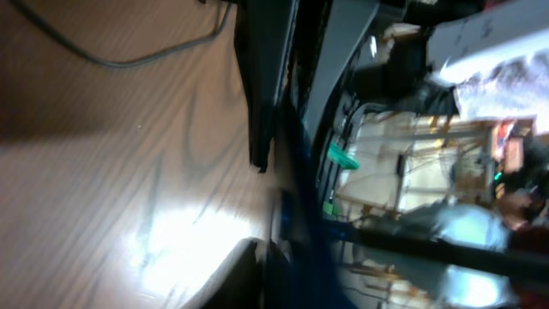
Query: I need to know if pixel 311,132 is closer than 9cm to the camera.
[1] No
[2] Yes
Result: 1
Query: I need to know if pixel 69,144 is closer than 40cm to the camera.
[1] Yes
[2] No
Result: 1
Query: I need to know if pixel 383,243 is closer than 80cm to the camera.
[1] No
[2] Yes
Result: 2
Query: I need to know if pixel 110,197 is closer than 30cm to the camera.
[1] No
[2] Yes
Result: 2
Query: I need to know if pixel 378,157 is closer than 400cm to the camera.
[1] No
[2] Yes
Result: 2
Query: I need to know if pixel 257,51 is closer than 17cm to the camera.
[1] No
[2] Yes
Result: 2
